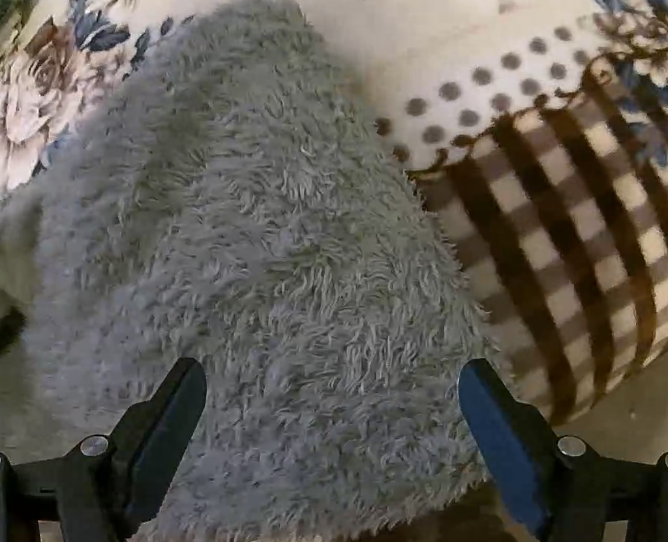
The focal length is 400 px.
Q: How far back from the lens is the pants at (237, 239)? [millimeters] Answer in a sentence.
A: The distance between the lens and the pants at (237, 239) is 163 millimeters.
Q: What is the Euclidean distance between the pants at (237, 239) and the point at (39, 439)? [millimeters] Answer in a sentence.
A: From the pants at (237, 239) to the point at (39, 439) it is 203 millimeters.
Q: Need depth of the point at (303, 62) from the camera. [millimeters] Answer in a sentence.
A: Looking through the camera, the point at (303, 62) is about 164 millimeters away.
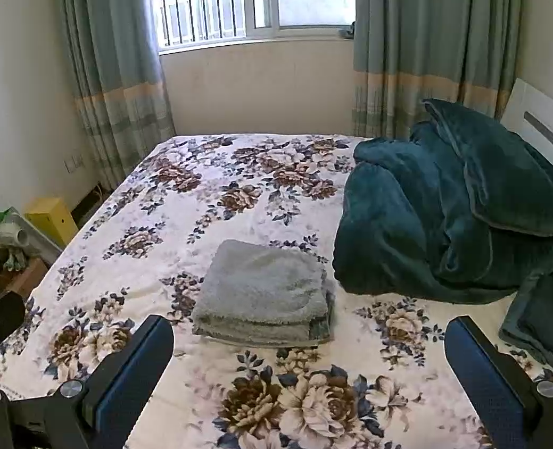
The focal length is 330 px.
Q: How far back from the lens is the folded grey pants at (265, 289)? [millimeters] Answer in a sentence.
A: The distance between the lens and the folded grey pants at (265, 289) is 721 millimeters.
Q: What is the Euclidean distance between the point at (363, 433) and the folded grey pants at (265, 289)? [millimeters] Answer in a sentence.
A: From the point at (363, 433) to the folded grey pants at (265, 289) it is 392 millimeters.
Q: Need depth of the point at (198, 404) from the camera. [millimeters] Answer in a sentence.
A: Looking through the camera, the point at (198, 404) is about 623 millimeters away.
